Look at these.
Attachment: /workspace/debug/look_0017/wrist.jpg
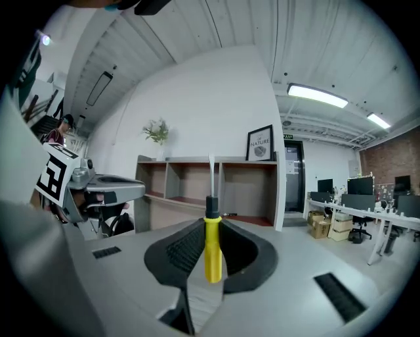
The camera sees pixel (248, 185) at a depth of 59.2 cm.
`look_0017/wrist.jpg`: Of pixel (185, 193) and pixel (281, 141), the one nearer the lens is pixel (281, 141).
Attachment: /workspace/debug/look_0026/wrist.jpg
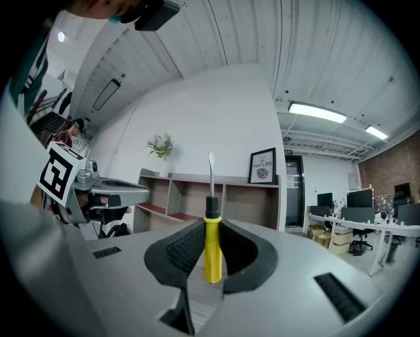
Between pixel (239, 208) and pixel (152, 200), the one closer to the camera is pixel (239, 208).
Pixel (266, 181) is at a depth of 48.9 cm.
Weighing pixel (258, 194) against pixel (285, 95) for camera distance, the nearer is pixel (258, 194).
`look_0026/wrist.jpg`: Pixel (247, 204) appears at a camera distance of 58.8 cm.
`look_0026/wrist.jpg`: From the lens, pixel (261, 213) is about 54.3 cm away.
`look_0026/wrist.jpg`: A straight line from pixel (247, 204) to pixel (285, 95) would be 206.2 cm long.
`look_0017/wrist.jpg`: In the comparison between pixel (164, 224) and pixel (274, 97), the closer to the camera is pixel (274, 97).
